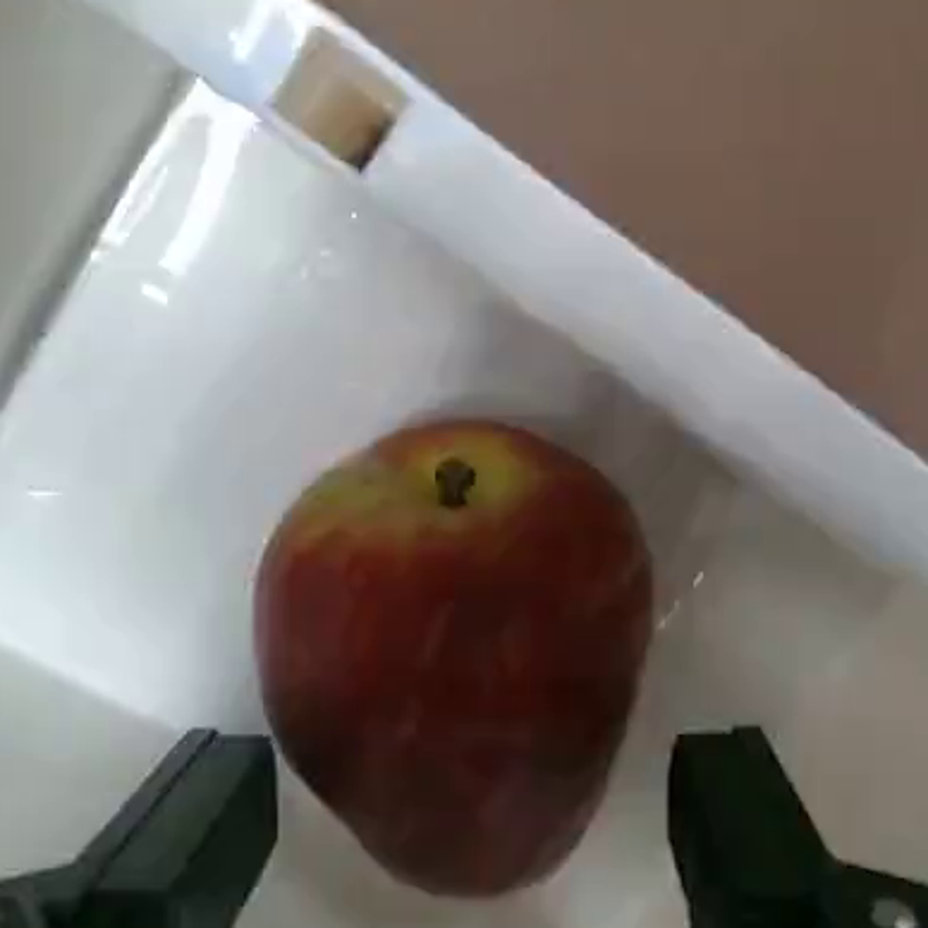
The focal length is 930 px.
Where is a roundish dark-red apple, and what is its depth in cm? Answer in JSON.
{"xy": [455, 658], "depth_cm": 14.0}
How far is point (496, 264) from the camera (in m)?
0.086
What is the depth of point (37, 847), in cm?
16.4
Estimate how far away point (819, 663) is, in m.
0.225
